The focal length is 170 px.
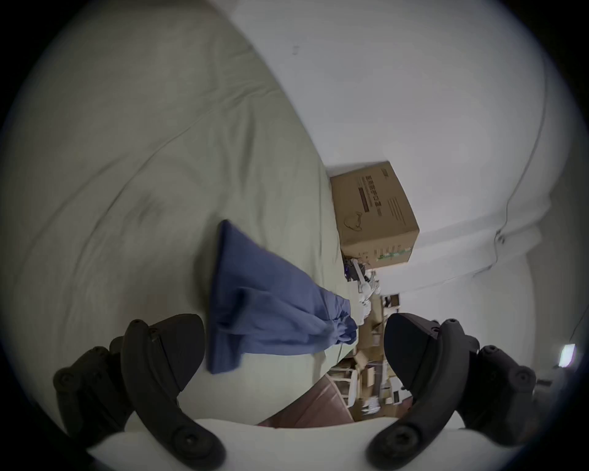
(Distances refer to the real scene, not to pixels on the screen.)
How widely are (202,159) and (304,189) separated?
31.5 cm

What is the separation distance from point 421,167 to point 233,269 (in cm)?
157.5

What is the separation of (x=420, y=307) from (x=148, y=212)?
351.8 centimetres

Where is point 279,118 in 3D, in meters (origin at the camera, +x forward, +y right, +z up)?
(0.396, -0.039, 0.314)

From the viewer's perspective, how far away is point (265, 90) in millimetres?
352

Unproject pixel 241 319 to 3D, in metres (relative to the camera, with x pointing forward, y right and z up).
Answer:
(0.158, -0.053, -0.084)

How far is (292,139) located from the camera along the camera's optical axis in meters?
0.45

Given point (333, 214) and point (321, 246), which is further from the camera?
point (333, 214)

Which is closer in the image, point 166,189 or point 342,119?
point 166,189

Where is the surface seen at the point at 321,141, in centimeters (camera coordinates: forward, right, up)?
(103.0, 17.7, 62.0)

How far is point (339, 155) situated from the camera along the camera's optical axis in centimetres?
111.7

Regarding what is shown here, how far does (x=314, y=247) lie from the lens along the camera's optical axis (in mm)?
418

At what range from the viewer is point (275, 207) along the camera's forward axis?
10.93 inches

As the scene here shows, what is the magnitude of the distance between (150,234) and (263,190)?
17.9 cm

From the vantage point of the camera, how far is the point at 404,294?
2.63m

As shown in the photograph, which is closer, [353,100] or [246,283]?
[246,283]

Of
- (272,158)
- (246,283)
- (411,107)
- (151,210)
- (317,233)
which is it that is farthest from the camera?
(411,107)

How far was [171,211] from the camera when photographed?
11.7cm

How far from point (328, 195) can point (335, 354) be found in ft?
2.09

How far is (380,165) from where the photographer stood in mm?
1144

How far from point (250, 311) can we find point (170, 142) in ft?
0.61

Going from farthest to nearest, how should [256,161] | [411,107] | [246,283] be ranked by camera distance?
[411,107] → [256,161] → [246,283]

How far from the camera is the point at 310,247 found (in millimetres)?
394
